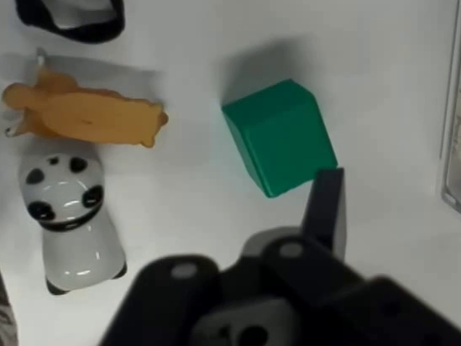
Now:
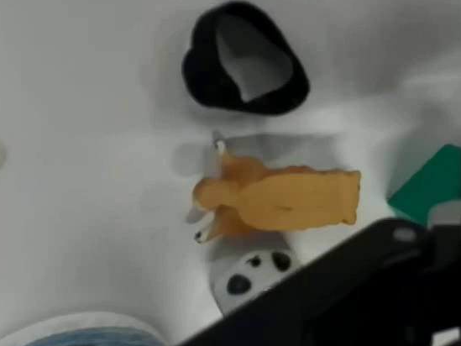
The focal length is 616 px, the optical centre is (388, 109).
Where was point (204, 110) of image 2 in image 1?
[29, 29]
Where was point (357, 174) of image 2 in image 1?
[160, 106]
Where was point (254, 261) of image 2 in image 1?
[53, 160]
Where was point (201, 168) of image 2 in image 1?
[22, 76]
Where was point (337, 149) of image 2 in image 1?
[154, 83]
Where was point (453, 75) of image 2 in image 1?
[276, 41]
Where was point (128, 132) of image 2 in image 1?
out of view
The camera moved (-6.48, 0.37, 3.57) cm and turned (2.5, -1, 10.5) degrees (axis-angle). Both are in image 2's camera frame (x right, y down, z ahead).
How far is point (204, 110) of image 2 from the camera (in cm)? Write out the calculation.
Match in image 1: (29, 29)
Lens distortion: small
With the camera's turn undone = (29, 29) rotated by (-2.5, 1, -10.5) degrees = (38, 122)
Disparity in x = 38 − 204 = -166 px
Pixels from centre = 38 − 388 = -350 px
Depth = (focal length × move right − pixels from centre × move ahead) / disparity = (616 × (-6.48) − (-350) × 3.57) / (-166) = (-3991.68 − (-1249.5)) / (-166) = -2742.18 / (-166) = 16.5 cm
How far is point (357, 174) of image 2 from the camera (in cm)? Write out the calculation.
Match in image 1: (160, 106)
Lens distortion: small
With the camera's turn undone = (160, 106) rotated by (-2.5, 1, -10.5) degrees = (177, 173)
Disparity in x = 177 − 357 = -180 px
Pixels from centre = 177 − 388 = -211 px
Depth = (focal length × move right − pixels from centre × move ahead) / disparity = (616 × (-6.48) − (-211) × 3.57) / (-180) = (-3991.68 − (-753.27)) / (-180) = -3238.41 / (-180) = 18.0 cm
